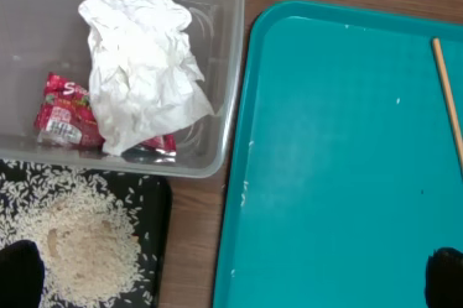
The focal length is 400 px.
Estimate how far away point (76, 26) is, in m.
0.41
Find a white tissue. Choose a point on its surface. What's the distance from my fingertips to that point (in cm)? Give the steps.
Where the fingertips would meet: pixel (232, 263), depth ≈ 9.5 cm
White tissue: pixel (149, 102), depth ≈ 37.5 cm
Ahead = object depth - fingertip depth = 37.5 - 9.5 = 28.0 cm
Right of the fingertips ≈ -8.1 cm
Down from the fingertips ≈ -5.2 cm
Distance = sqrt(ahead^2 + right^2 + down^2) = sqrt(28.0^2 + (-8.1)^2 + (-5.2)^2) = 29.6 cm
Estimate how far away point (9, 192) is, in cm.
39.9
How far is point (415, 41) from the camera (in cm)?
43.8
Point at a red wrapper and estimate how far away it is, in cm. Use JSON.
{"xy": [66, 125], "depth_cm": 37.6}
